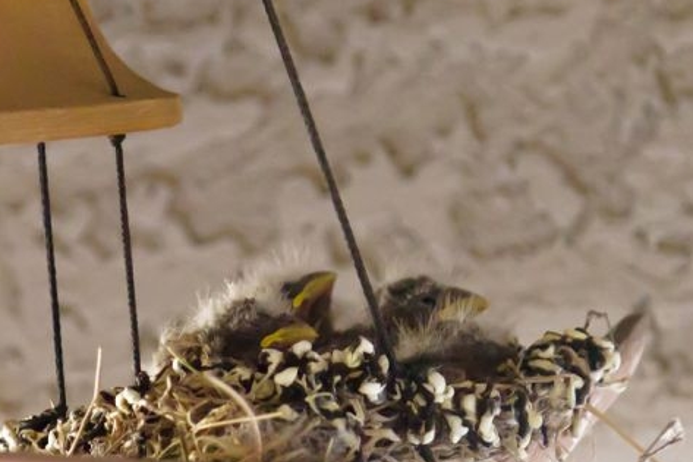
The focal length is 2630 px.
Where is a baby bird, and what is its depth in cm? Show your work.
Location: (437, 329)
Opposite edges: (380, 307), (512, 357)
Apparent size = sqrt((512 - 380)^2 + (357 - 307)^2) = 141 px
True size ≈ 3.5 cm
Distance = focal length * true size / apparent size = 2630 * 3.5 / 141 = 65.3 cm
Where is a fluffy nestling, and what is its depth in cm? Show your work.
Location: (252, 317)
Opposite edges: (157, 354), (334, 283)
Apparent size = sqrt((334 - 157)^2 + (354 - 283)^2) = 191 px
True size ≈ 4.8 cm
Distance = focal length * true size / apparent size = 2630 * 4.8 / 191 = 66.1 cm
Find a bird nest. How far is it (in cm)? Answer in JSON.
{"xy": [337, 412], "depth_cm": 59.1}
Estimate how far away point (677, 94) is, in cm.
95.5
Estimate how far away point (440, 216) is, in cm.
97.2
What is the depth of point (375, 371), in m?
0.60
